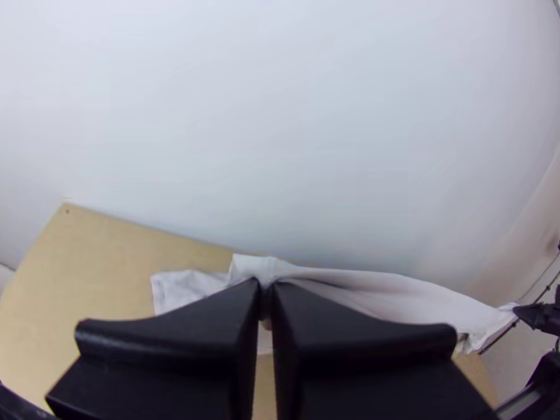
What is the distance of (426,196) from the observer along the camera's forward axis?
2.039 feet

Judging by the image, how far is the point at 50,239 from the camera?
352 mm

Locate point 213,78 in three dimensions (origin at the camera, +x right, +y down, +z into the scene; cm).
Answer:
(-10.5, -21.4, 39.0)

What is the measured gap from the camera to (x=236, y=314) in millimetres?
61

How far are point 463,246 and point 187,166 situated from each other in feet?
3.01

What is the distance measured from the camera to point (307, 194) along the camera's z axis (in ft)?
1.81

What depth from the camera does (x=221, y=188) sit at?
0.51 metres

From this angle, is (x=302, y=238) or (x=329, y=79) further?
(x=302, y=238)

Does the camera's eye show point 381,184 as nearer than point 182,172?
No

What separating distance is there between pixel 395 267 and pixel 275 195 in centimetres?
47.6

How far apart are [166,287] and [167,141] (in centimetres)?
25.3

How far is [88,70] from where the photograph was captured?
32.3 cm

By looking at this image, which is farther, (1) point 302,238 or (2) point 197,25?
(1) point 302,238

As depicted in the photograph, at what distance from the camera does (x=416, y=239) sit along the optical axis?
709mm

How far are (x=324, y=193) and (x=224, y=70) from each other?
1.028 feet

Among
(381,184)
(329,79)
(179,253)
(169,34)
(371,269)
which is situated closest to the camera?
(169,34)

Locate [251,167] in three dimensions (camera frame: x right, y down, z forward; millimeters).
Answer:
(-52, -79, 494)

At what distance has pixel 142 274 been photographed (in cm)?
41.3

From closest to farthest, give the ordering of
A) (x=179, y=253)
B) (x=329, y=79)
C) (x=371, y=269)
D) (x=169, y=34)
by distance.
(x=169, y=34), (x=329, y=79), (x=179, y=253), (x=371, y=269)

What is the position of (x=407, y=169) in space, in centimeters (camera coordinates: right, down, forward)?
(29.4, -9.2, 56.4)

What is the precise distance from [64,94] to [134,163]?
200 mm

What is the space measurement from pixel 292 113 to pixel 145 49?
10.84 inches

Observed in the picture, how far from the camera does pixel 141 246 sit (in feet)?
1.51
